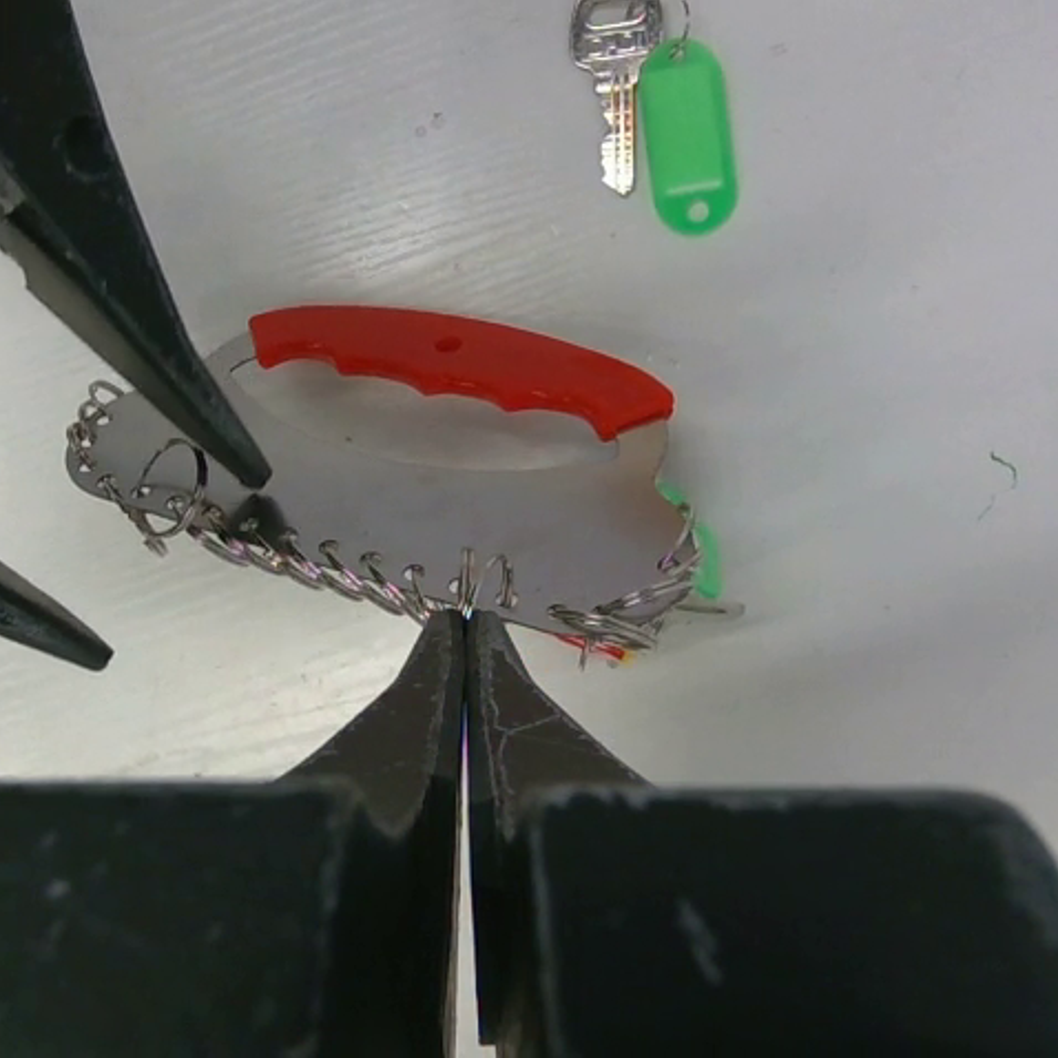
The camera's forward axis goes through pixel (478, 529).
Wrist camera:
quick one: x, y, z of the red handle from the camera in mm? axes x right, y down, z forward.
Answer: [10, -38, 209]
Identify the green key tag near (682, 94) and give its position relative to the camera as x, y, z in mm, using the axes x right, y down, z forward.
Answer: [52, -111, 219]
